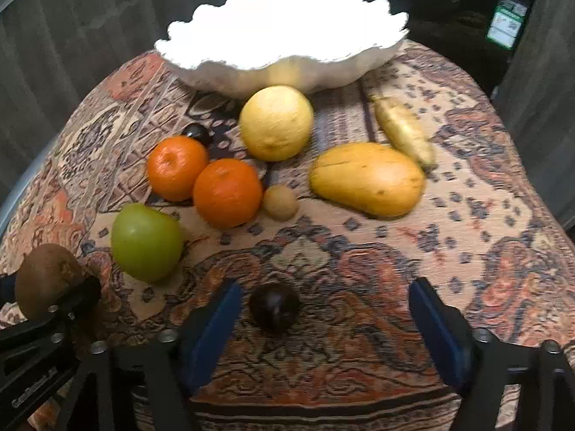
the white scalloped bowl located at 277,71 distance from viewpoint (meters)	0.179
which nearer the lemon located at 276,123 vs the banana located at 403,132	lemon
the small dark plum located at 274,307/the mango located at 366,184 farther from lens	mango
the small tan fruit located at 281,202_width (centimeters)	2.4
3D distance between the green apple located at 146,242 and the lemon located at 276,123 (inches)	4.3
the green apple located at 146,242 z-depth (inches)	4.9
